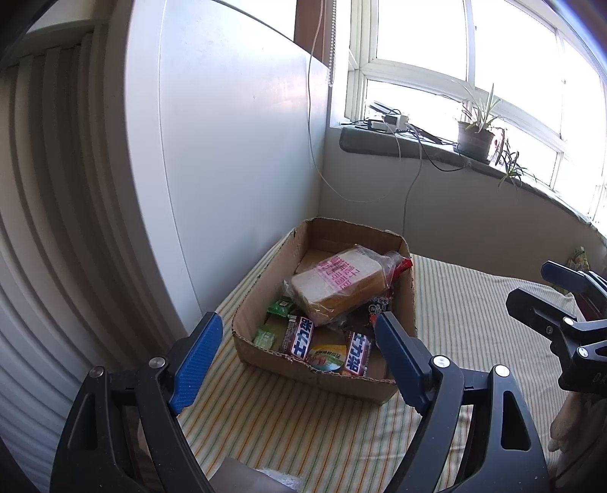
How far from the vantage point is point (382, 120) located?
2.251 ft

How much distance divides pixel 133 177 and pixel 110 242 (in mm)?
129

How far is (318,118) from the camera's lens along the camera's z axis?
0.57 m

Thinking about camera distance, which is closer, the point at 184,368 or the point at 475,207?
the point at 184,368

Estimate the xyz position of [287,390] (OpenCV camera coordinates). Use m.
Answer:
(-0.012, 0.140, 0.206)

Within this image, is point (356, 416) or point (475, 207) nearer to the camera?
point (356, 416)

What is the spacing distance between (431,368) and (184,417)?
22.3 centimetres

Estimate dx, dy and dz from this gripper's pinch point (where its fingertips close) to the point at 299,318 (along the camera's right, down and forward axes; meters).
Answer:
(0.000, 0.041, 0.128)

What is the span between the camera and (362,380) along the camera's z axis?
0.531ft

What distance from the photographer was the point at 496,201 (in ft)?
1.85

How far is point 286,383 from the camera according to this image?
0.702ft

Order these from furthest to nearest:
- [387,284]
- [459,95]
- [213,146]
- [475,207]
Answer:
[459,95] → [475,207] → [387,284] → [213,146]

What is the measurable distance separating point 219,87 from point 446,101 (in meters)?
1.48

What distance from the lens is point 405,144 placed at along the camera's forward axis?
23.90 inches

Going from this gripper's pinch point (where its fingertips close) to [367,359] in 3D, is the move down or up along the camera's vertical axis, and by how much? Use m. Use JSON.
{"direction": "down", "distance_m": 0.075}

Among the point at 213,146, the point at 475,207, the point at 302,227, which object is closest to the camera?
the point at 213,146

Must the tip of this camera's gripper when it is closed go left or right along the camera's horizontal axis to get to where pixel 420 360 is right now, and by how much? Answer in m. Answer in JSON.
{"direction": "right", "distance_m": 0.045}

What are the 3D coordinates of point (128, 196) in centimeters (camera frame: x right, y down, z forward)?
(-14.4, -4.7, 15.3)

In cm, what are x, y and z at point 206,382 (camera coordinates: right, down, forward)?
(-9.7, 13.7, 20.4)

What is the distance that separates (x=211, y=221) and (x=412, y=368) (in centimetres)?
26.5

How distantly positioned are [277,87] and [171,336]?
16.78 inches

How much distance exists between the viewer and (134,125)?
0.12 metres

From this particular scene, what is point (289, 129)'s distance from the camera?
424 mm

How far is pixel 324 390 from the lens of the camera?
0.683 ft

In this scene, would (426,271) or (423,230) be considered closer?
(426,271)

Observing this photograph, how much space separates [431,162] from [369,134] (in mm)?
214

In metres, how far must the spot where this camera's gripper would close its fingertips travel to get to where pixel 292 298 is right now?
0.16
